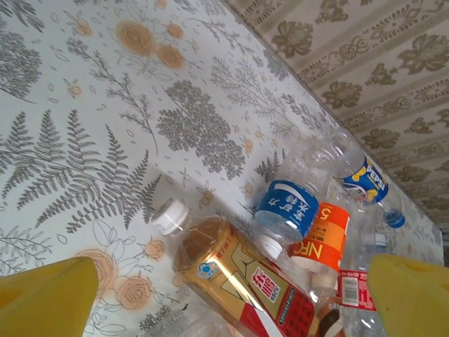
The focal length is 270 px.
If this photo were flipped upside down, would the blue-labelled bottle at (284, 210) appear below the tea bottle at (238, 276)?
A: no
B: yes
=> B: yes
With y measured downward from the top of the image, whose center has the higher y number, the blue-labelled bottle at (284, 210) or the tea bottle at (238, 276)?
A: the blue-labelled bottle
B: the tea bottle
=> B: the tea bottle
